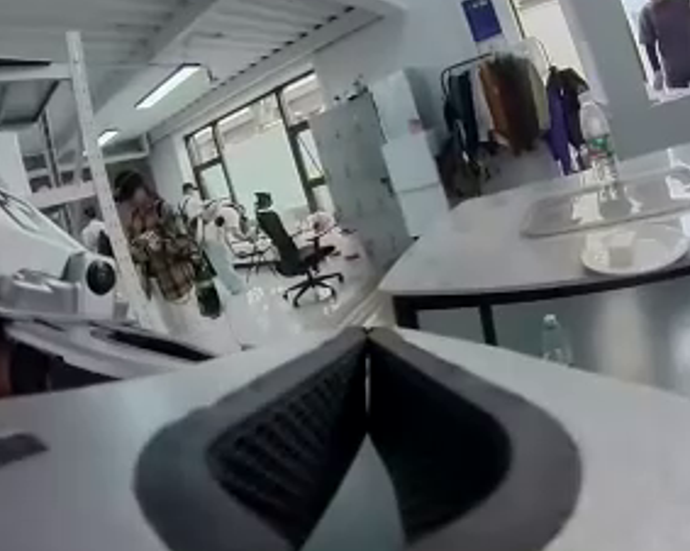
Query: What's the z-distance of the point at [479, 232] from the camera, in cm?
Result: 82.8
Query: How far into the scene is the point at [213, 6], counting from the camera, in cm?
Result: 212.0
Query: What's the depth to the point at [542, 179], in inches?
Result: 123.7
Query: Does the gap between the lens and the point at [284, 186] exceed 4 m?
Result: yep
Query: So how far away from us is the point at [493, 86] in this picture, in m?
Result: 2.670
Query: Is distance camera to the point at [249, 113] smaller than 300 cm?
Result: nope
